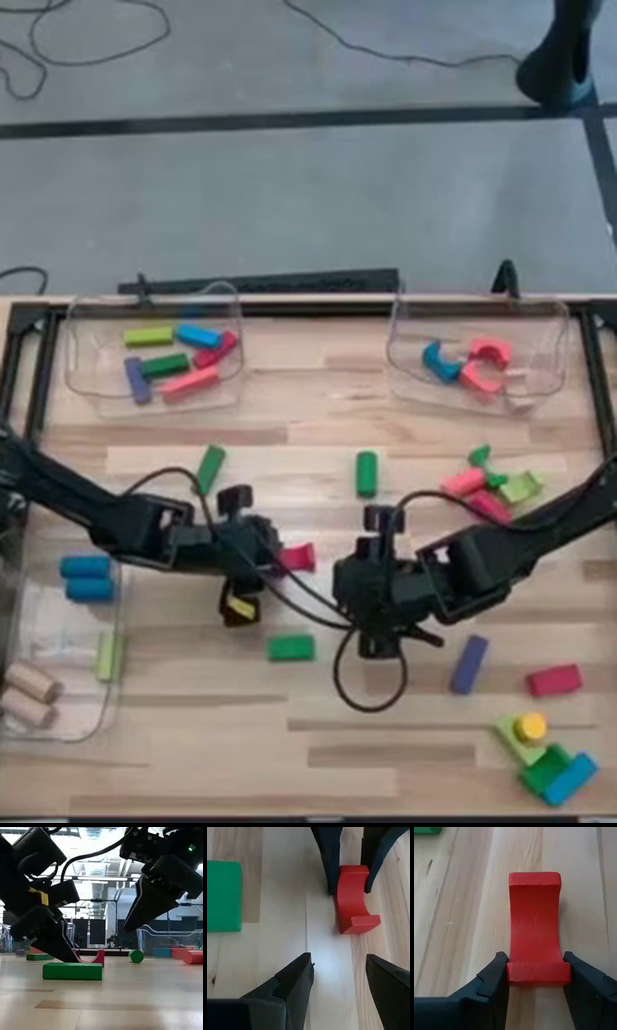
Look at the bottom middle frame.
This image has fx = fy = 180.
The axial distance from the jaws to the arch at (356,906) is 8.4cm.
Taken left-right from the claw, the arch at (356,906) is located 2.3cm right.
